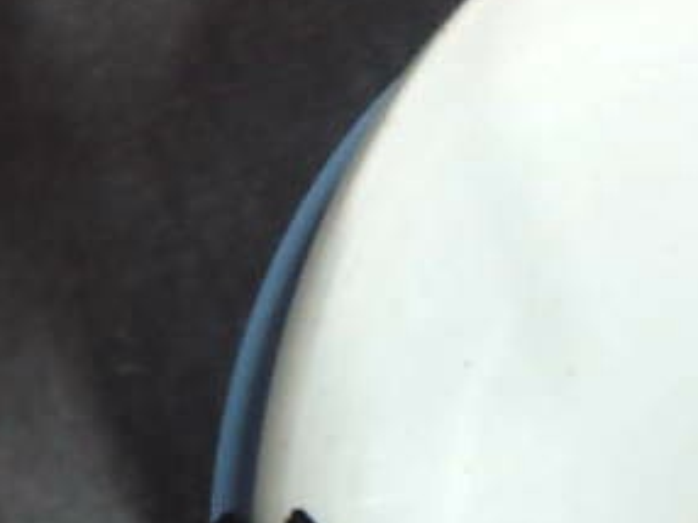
[request] What's the distance from my viewpoint to pixel (218, 32), in m?
[reply] 0.192
[request] What's the distance from my viewpoint to the white plate at (665, 402), in m?
[reply] 0.163
[request] What's the distance from my viewpoint to pixel (35, 375), in m?
[reply] 0.173
